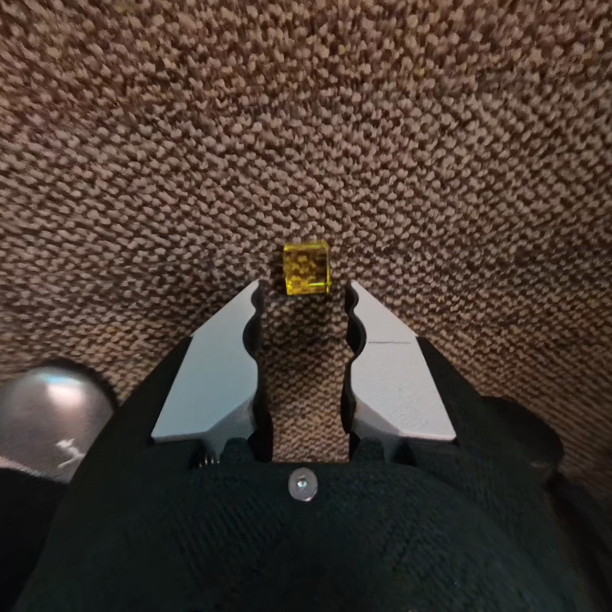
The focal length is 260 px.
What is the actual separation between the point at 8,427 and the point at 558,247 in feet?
1.336

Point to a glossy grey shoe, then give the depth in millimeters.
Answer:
(49, 413), 185 millimeters

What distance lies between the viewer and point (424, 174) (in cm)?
14.9

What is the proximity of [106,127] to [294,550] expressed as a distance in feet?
0.626

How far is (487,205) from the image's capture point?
157 millimetres

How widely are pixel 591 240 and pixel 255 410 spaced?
0.232m

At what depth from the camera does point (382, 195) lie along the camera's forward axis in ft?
0.502

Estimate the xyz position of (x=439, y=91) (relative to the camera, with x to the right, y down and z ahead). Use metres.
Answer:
(0.070, -0.112, 0.134)

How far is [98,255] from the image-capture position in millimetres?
160

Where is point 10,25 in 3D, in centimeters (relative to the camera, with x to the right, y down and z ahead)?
(-13.4, -12.7, 11.6)

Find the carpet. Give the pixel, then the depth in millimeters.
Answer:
[430, 165], 147 millimeters

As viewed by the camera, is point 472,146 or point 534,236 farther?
point 534,236

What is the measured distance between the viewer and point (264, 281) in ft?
0.558

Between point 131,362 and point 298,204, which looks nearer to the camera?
point 298,204

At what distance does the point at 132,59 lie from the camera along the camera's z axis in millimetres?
123

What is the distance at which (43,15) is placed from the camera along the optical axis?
4.53 inches

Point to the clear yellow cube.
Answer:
(306, 267)

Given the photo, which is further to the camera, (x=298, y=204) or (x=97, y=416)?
(x=97, y=416)

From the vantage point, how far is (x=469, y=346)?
19.7 cm

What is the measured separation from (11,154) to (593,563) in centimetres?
40.7
